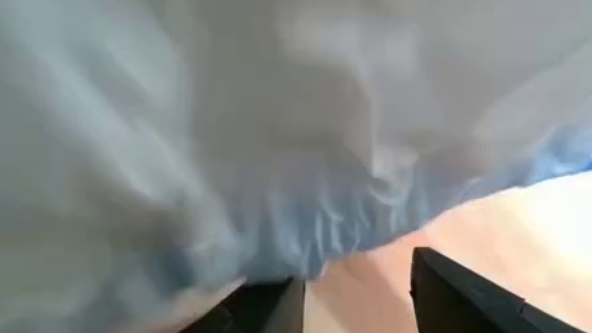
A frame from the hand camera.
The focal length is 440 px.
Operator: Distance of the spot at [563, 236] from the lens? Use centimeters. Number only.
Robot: 31
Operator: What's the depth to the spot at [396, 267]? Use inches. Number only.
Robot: 11
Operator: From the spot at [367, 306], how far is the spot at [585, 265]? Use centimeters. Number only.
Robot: 17
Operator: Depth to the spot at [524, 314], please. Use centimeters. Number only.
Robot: 7
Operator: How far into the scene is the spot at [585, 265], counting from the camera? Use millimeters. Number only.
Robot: 301
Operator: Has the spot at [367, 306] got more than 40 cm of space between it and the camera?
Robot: nope
